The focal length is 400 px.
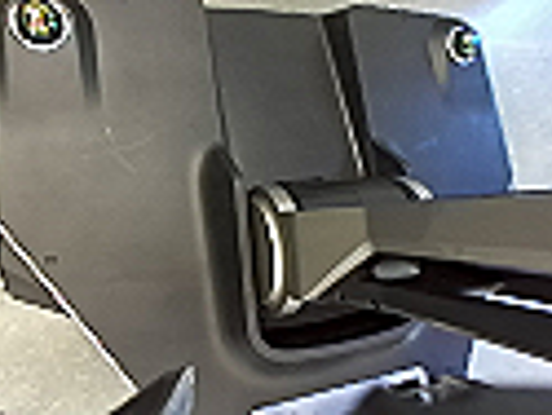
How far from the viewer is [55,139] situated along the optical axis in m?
0.37

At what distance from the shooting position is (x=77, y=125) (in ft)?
1.25

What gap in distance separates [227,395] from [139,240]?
0.17m

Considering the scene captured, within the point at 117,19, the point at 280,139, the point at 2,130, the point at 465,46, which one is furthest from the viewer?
the point at 465,46

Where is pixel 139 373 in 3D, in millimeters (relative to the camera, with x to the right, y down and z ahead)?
(-127, 154, 363)

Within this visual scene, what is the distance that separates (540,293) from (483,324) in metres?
0.05

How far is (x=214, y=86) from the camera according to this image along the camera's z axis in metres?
0.44

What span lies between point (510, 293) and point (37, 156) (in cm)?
39.7

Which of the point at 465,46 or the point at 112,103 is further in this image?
the point at 465,46

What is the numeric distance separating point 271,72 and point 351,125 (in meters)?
0.12

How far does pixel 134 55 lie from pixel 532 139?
105.4 cm

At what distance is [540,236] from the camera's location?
18.3cm

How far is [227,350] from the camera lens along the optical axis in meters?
0.39

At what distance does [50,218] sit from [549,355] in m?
0.38

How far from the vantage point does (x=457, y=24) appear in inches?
23.50

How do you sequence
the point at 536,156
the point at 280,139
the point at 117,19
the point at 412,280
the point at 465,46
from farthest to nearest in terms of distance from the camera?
the point at 536,156, the point at 465,46, the point at 280,139, the point at 117,19, the point at 412,280

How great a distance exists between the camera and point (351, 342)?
42.1cm

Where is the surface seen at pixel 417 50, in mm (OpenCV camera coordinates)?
(194, -217, 570)

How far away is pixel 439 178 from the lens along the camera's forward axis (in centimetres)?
54.8

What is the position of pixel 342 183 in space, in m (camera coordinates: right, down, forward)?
(0.066, -0.024, 0.408)

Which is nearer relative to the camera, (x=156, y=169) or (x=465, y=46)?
(x=156, y=169)

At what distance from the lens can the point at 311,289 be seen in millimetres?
322

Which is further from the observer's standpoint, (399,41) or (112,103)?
(399,41)
